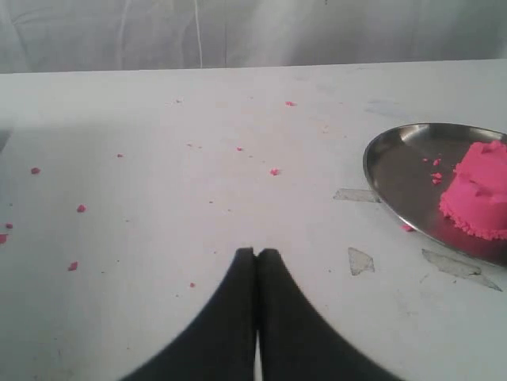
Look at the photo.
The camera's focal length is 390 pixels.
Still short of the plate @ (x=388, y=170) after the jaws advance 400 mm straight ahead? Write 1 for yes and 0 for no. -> 0
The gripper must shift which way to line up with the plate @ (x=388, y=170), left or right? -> It's right for the plate @ (x=388, y=170).
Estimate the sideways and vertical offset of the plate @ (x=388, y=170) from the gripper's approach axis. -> You'd move 146 mm right and 75 mm down.
